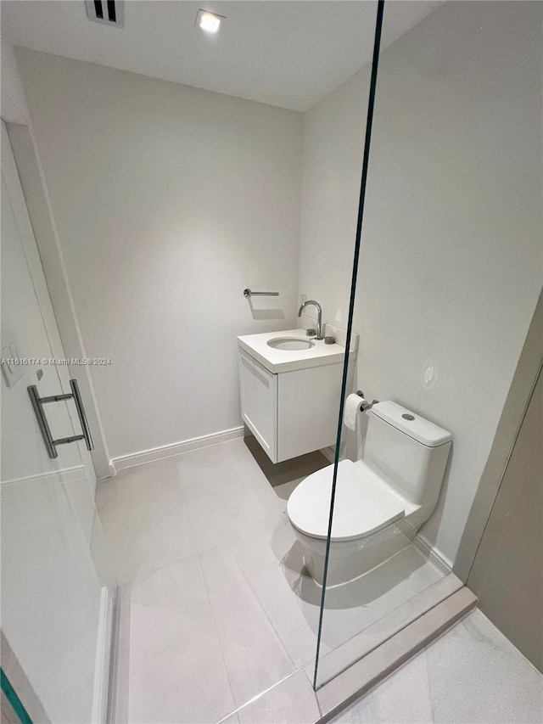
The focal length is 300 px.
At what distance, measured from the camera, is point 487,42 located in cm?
93

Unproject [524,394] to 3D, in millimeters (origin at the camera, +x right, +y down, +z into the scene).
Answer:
(860, 109, 1003)

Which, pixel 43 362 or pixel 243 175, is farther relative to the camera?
pixel 243 175

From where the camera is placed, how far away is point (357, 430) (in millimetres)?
1480

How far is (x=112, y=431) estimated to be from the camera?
76.0 inches

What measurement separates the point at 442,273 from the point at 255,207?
123 cm

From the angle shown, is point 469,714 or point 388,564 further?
point 388,564

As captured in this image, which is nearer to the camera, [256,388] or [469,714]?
[469,714]

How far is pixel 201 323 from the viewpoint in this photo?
6.48 feet

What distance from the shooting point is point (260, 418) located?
6.11 ft

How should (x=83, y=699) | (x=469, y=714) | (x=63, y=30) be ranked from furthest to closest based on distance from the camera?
(x=63, y=30), (x=469, y=714), (x=83, y=699)

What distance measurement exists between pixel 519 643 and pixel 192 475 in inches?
68.7

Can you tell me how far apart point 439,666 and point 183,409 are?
1.79 metres

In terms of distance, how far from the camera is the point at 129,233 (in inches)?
64.7

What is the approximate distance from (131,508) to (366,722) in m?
1.42

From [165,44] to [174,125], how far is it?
1.12ft

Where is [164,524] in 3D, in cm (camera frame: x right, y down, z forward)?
(-60, 90, 164)

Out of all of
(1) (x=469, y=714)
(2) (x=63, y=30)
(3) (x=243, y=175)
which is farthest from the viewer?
(3) (x=243, y=175)

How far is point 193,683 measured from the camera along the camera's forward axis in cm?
102

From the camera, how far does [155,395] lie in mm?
1991

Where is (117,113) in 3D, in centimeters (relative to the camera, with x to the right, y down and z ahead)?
(-77, -124, 147)

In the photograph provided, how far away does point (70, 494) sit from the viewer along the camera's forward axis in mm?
1028

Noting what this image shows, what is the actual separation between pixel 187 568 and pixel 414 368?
141cm
